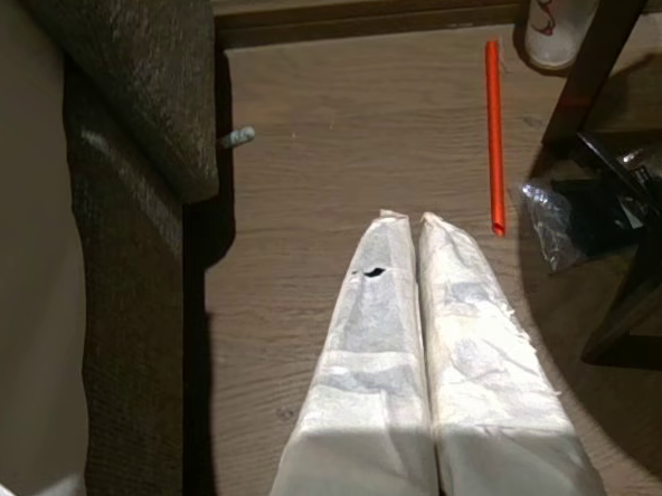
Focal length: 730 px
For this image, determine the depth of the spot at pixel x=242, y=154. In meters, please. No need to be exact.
0.80 meters.

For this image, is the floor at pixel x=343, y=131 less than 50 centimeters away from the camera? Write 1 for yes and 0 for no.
0

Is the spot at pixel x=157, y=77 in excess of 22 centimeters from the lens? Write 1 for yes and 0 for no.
1

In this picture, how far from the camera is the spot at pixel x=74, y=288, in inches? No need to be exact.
15 inches.

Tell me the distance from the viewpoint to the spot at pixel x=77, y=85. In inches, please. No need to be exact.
18 inches.

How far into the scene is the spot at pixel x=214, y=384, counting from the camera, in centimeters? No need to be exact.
72 centimeters.

